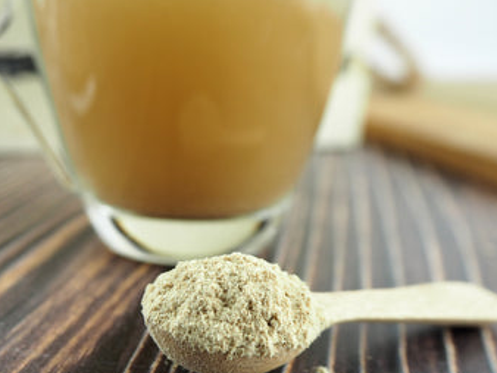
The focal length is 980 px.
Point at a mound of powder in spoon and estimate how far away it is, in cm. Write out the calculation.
Location: (233, 307)
Edges: (143, 297), (322, 317)
Span in the image = √((322 − 143)² + (317 − 297)²) = 180 px
Real span ≈ 3.6 cm
Distance = focal length × real span / span in the image = 980 × 3.6 / 180 = 19.6 cm
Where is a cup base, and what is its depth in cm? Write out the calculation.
Location: (181, 232)
Edges: (96, 232), (275, 232)
Span in the image = 275 − 96 = 179 px
Real span ≈ 4.7 cm
Distance = focal length × real span / span in the image = 980 × 4.7 / 179 = 25.7 cm
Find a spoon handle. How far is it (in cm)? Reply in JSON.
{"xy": [416, 304], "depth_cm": 22.2}
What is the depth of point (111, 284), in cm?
24.3
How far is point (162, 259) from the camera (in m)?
0.255
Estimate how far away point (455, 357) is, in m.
0.214
